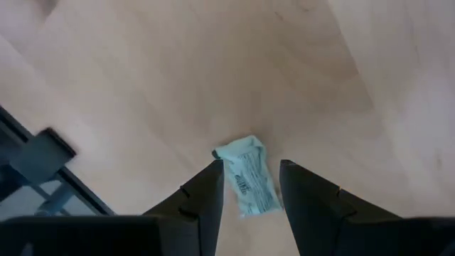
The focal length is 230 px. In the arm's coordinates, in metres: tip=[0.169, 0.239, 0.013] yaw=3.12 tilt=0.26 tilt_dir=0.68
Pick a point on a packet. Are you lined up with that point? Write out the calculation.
Packet: pixel (249, 179)
Going straight down, the gripper lands at: (255, 145)
Offset right in the image ≈ -0.002 m
Offset up in the image ≈ -0.024 m
Image right, in the arm's axes = (cos(yaw), sin(yaw)) = (cos(3.12), sin(3.12)) = (-1.000, 0.022)
Image up, in the arm's axes = (-sin(yaw), cos(yaw)) = (-0.022, -1.000)
Move = offset right × image right + offset up × image up = -0.002 × (-1.000, 0.022) + (-0.024) × (-0.022, -1.000) = (0.003, 0.024) m
New position = tip + move = (0.169, 0.239) + (0.003, 0.024) = (0.172, 0.263) m
Length of the move = √(0.003² + 0.024²) = 0.024 m
Lined up (within 0.02 m)? 0.024 ≥ 0.02, so no
